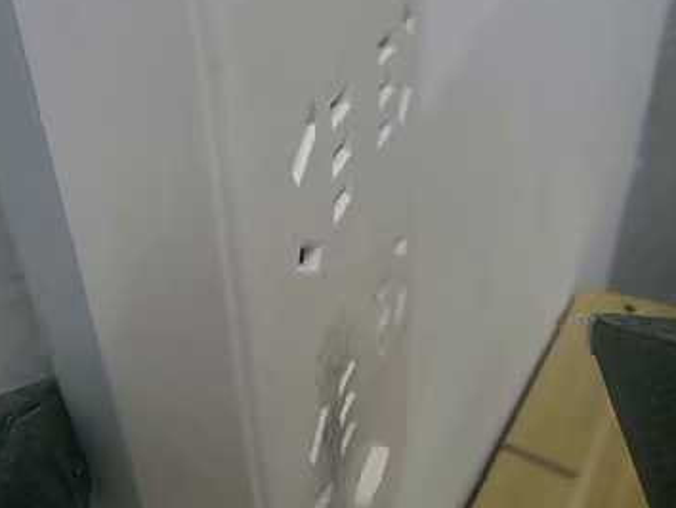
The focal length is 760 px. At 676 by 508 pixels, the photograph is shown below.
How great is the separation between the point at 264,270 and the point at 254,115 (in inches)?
0.68

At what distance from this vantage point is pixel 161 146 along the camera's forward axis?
7.4 centimetres

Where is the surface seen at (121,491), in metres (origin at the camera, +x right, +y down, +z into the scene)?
(-0.027, 0.029, 0.089)

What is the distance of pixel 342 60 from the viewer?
0.099 m

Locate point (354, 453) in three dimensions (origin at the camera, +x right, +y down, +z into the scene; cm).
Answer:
(0.3, 3.4, 12.6)

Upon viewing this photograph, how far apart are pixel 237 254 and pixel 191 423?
0.022 metres

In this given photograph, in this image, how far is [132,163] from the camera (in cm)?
7.3

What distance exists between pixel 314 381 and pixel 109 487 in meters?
0.030

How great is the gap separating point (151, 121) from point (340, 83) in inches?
1.32

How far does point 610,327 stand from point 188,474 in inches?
2.30

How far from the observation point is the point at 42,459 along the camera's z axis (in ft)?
0.261

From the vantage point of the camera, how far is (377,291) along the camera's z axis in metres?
0.125

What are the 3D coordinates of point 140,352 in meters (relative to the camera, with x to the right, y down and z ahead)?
(-0.022, 0.011, 0.082)

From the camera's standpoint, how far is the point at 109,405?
8.4cm

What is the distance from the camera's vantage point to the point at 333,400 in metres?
0.109

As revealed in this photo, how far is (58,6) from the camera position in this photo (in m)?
0.065

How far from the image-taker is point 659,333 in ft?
0.298

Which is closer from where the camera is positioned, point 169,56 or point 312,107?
point 169,56

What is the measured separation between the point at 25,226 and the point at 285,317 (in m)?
0.032
